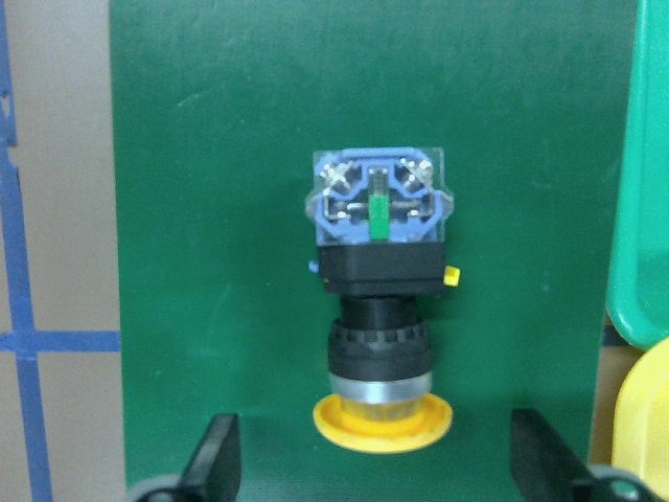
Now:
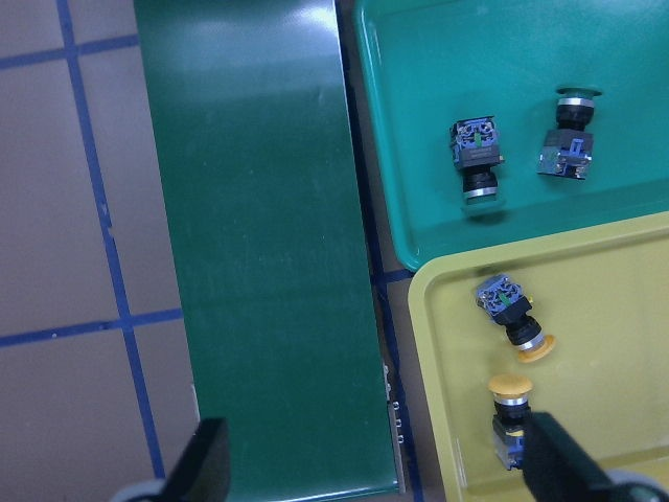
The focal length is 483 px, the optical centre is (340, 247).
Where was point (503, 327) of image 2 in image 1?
out of view
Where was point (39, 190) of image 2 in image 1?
out of view
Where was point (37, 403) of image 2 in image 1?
out of view
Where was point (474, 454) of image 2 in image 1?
out of view
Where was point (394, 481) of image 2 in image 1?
out of view
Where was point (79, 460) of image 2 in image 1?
out of view
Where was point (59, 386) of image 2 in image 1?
out of view
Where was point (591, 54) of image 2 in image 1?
out of view
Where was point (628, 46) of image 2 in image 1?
out of view
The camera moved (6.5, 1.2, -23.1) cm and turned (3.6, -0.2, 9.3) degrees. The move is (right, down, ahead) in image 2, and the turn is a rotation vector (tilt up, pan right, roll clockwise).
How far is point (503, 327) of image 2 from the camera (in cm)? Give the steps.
In image 1: out of view, so can't triangulate
Depth ≈ 45.7 cm
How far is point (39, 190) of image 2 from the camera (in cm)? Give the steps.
In image 1: out of view, so can't triangulate
Depth ≈ 44.0 cm
